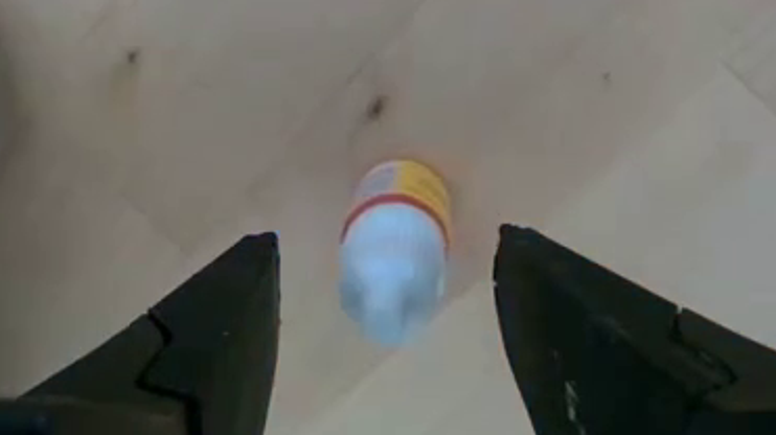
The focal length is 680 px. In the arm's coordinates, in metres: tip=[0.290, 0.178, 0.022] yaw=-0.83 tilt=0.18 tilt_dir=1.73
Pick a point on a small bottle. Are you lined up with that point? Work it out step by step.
Small bottle: at (394, 233)
Going straight down, the gripper lands at: (382, 246)
Gap right in the picture ≈ 0.002 m
Gap up in the picture ≈ 0.004 m
Picture right, in the arm's axes = (cos(yaw), sin(yaw)) = (cos(-0.83), sin(-0.83)) = (0.675, -0.738)
Picture up, in the arm's axes = (-sin(yaw), cos(yaw)) = (0.738, 0.675)
Move = gap right * picture right + gap up * picture up = 0.002 * (0.675, -0.738) + 0.004 * (0.738, 0.675) = (0.004, 0.001) m
Goal = tip + move = (0.290, 0.178) + (0.004, 0.001) = (0.294, 0.179) m
Distance to move = sqrt(0.004^2 + 0.001^2) = 0.004 m
Lined up (within 0.02 m)? 0.004 < 0.02, so yes
